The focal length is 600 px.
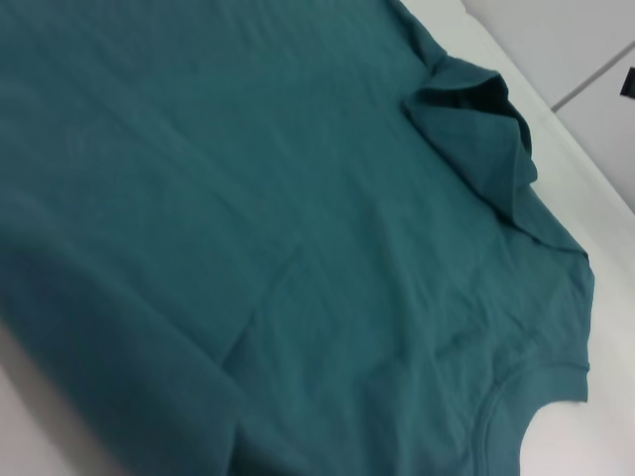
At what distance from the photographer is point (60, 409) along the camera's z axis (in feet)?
0.587

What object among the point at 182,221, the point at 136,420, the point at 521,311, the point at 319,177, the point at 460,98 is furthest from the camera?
the point at 460,98

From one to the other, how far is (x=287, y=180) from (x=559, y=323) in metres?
0.231

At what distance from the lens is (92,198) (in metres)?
0.221

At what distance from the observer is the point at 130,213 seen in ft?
0.748

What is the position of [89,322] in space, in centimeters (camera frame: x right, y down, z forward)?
(-6.9, 2.5, 19.0)

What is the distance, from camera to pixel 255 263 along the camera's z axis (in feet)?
0.844

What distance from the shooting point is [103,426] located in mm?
177

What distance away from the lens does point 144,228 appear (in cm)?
22.8

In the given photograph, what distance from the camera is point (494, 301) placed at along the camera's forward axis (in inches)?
14.85

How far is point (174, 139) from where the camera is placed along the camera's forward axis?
0.888 feet

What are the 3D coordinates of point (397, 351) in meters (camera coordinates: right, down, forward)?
(0.040, 0.051, 0.283)

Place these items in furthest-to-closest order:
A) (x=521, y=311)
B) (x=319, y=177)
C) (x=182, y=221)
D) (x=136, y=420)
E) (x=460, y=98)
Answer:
(x=460, y=98) → (x=521, y=311) → (x=319, y=177) → (x=182, y=221) → (x=136, y=420)

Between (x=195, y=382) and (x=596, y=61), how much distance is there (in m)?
0.750

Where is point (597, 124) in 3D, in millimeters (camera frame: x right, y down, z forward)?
(371, -153, 790)

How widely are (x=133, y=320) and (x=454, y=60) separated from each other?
1.374 ft

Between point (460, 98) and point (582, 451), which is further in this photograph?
point (460, 98)

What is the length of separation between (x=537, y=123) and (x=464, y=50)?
0.409 ft

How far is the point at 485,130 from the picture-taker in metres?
0.458

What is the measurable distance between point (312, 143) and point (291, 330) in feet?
0.444

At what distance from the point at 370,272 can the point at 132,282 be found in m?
0.134

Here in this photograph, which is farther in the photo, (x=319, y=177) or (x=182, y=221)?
(x=319, y=177)

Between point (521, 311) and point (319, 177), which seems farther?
point (521, 311)
